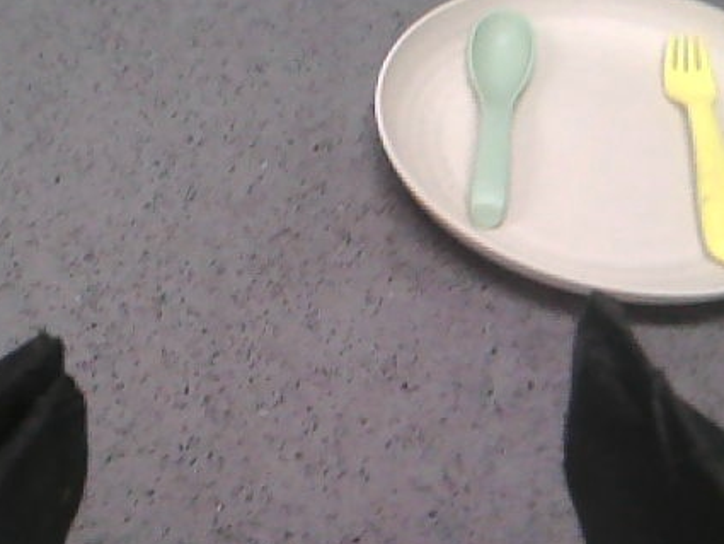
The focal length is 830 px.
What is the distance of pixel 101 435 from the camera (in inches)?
12.53

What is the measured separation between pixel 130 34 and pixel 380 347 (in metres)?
0.252

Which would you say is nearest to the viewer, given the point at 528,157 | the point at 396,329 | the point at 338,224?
the point at 396,329

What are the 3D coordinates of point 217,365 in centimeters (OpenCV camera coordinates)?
(-5.8, 3.7, 33.8)

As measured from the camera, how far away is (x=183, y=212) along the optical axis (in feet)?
1.275

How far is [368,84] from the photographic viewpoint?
0.452 metres

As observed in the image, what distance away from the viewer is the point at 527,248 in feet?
1.240

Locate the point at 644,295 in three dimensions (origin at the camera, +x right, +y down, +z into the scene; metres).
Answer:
(0.113, 0.009, 0.340)

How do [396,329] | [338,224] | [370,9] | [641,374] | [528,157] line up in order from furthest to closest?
[370,9] → [528,157] → [338,224] → [396,329] → [641,374]

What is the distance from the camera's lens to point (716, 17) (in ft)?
1.471

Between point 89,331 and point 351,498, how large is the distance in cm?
12.9

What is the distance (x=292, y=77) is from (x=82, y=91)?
0.112m

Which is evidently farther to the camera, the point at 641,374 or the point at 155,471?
the point at 155,471

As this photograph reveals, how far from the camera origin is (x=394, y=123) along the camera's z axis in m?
0.400

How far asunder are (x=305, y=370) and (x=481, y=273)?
91 mm

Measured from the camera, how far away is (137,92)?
1.443ft

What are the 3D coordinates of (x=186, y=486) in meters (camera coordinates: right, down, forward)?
(-0.063, 0.077, 0.307)

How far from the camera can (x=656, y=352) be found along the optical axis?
0.348 m

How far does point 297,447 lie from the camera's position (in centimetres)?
31.7

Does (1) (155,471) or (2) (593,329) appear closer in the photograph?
(2) (593,329)

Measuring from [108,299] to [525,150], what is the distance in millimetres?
212

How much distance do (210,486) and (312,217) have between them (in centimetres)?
13.5

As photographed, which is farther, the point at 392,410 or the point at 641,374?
the point at 392,410
